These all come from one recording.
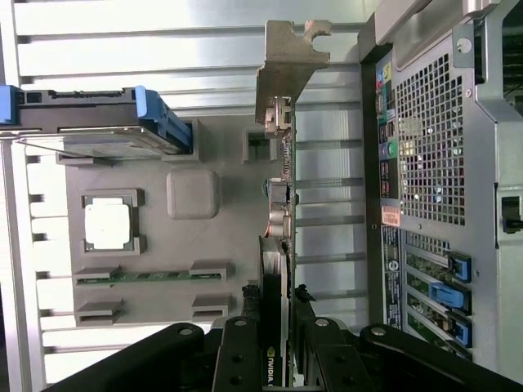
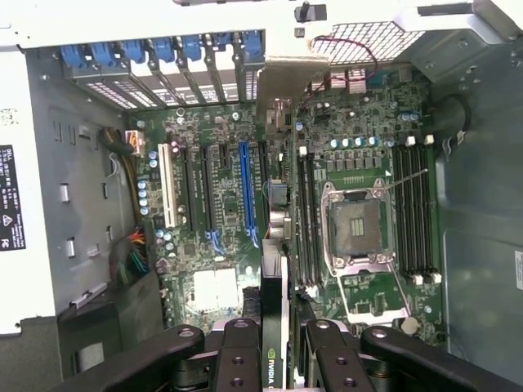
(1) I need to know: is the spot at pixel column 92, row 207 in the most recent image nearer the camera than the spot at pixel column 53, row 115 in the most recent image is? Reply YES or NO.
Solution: NO
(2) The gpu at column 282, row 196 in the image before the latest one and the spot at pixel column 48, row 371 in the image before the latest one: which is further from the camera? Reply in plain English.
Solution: The spot at pixel column 48, row 371 in the image before the latest one is more distant.
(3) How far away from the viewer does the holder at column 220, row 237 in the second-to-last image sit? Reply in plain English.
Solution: I'd estimate 12.9 inches.
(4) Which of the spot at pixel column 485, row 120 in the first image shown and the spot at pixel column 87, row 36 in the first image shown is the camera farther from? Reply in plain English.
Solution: The farther one is the spot at pixel column 87, row 36 in the first image shown.
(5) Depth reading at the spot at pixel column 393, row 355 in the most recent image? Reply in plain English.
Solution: The depth is 3.6 inches.
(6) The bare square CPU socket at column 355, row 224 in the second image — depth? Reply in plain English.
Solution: Looks like 13.7 inches.
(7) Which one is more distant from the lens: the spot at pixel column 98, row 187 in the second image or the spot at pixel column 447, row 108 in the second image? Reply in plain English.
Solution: The spot at pixel column 447, row 108 in the second image is further away.
